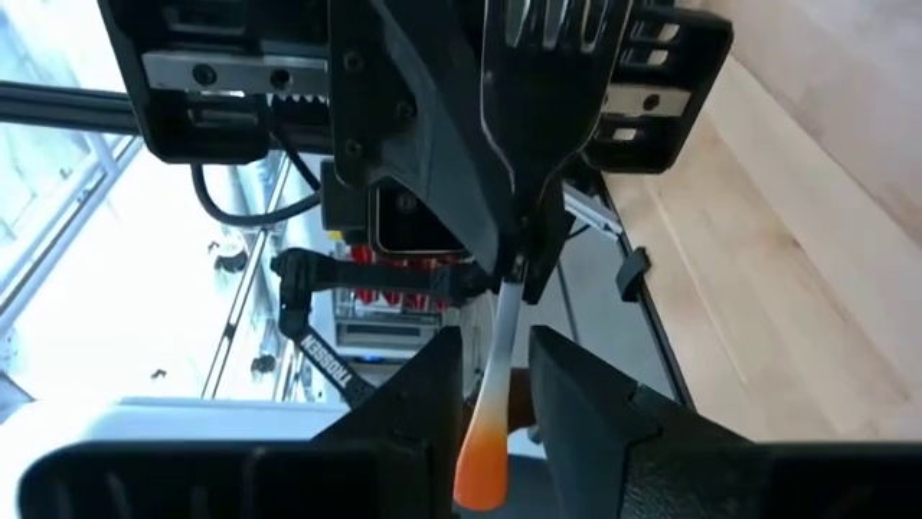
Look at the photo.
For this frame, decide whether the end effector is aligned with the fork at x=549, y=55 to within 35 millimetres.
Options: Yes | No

No

